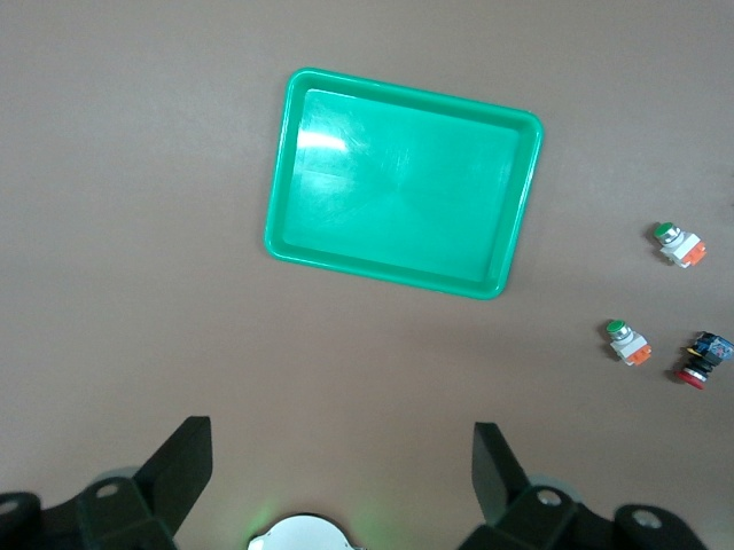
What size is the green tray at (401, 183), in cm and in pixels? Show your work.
Physical span ≈ 33.4 cm
Opposite edges: (277, 160), (523, 209)
Apparent span = sqrt((523 - 277)^2 + (209 - 160)^2) = 251 px
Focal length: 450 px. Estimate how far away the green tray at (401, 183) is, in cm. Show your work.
Distance = focal length * physical span / apparent span = 450 * 33.4 / 251 = 59.9 cm
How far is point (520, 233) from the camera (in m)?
0.62
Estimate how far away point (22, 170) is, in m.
0.61
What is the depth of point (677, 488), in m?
0.70
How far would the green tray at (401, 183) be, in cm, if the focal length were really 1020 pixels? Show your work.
Distance = focal length * physical span / apparent span = 1020 * 33.4 / 251 = 135.7 cm
